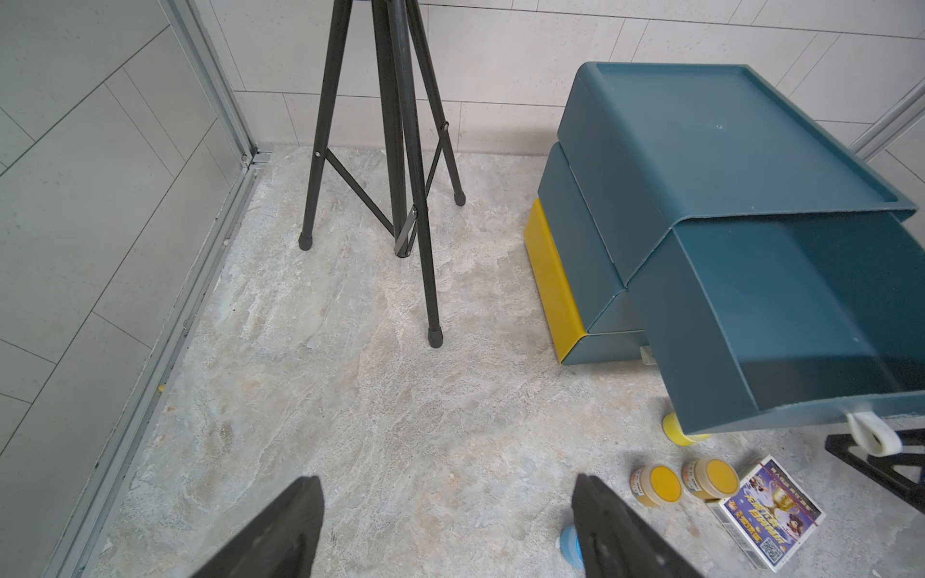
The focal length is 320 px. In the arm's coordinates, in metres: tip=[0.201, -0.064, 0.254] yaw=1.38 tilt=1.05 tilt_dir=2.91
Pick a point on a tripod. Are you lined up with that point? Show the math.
Tripod: at (393, 49)
Going straight down, the gripper lands at: (431, 515)
Error right in the picture ≈ -0.039 m
Error up in the picture ≈ 0.260 m
Picture right, in the arm's axes = (cos(yaw), sin(yaw)) = (cos(1.38), sin(1.38)) = (0.190, 0.982)
Picture up, in the arm's axes = (-sin(yaw), cos(yaw)) = (-0.982, 0.190)
Move = error right × picture right + error up × picture up = -0.039 × (0.190, 0.982) + 0.260 × (-0.982, 0.190) = (-0.263, 0.011) m
Target = tip + move = (0.201, -0.064) + (-0.263, 0.011) = (-0.062, -0.053) m
Length of the move = √((-0.263)² + 0.011²) = 0.263 m
Lined up (within 0.02 m)? 0.263 ≥ 0.02, so no
